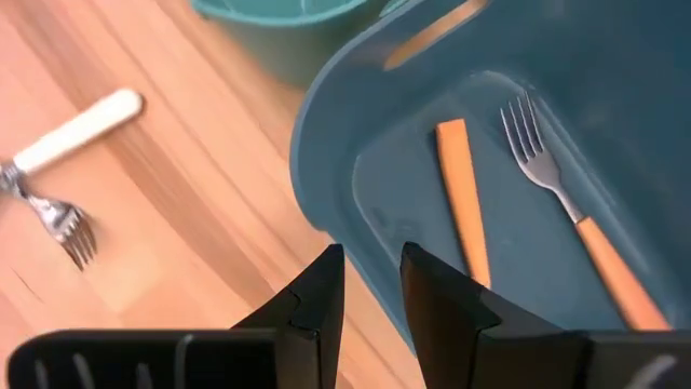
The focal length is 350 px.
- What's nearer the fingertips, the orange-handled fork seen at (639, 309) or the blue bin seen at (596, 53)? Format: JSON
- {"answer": "blue bin"}
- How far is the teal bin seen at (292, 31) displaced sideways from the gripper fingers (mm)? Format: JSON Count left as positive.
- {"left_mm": 29}
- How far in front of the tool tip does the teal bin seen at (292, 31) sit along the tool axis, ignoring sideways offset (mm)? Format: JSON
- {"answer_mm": 42}
